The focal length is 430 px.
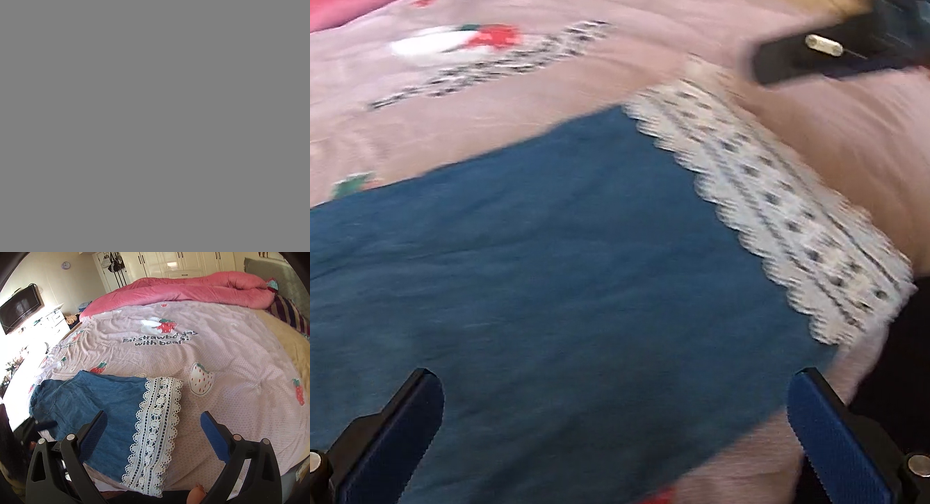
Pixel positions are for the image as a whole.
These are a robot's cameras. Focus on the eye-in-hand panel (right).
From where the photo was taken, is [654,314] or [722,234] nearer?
[654,314]

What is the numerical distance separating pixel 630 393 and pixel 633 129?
6.03 inches

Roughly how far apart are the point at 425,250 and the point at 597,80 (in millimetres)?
213

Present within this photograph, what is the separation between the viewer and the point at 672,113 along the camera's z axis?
0.823 feet

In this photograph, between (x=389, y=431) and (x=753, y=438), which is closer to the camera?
(x=389, y=431)

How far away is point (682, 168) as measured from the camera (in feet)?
0.742

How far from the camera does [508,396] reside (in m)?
0.152

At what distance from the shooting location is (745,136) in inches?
9.27

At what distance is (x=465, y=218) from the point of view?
0.208 m

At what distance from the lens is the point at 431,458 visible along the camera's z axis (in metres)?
0.134

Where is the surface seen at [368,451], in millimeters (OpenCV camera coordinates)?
(-51, 41, 69)

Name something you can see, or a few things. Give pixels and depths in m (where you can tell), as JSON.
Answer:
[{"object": "pink strawberry bedsheet", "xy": [349, 107], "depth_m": 0.333}, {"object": "white lace hem", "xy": [780, 210]}]

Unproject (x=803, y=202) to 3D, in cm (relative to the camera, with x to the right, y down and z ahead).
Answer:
(10.0, -2.7, 21.6)

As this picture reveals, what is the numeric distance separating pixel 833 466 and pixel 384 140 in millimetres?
344

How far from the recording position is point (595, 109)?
0.305 meters

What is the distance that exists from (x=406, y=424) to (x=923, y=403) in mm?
211

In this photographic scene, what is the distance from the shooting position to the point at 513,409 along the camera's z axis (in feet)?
0.488

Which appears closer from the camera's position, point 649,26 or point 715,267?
point 715,267
